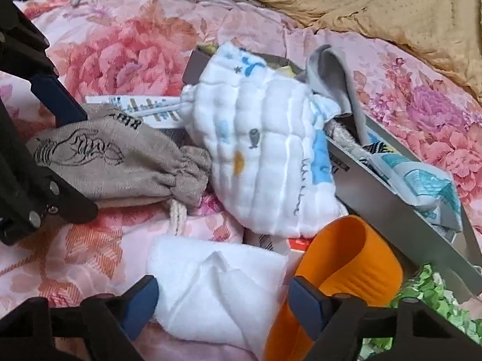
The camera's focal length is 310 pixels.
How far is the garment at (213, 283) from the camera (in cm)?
17.9
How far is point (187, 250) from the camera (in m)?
0.18
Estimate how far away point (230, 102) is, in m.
0.19
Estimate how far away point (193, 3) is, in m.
0.39
